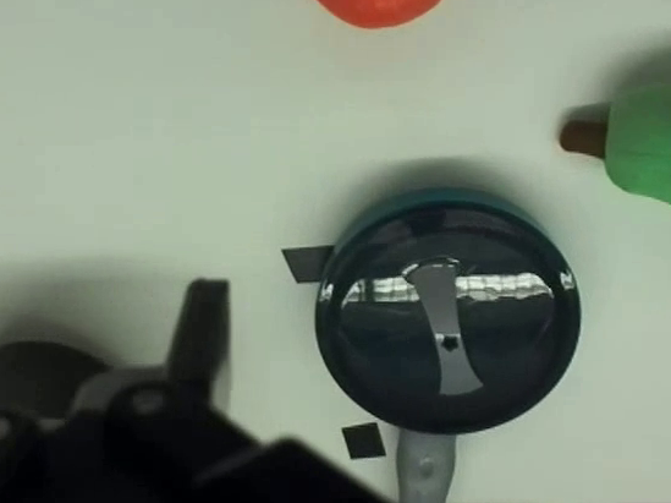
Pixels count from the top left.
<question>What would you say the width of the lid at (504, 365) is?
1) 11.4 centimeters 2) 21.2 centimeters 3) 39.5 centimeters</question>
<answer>1) 11.4 centimeters</answer>
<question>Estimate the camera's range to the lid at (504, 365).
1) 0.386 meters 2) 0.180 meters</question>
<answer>1) 0.386 meters</answer>
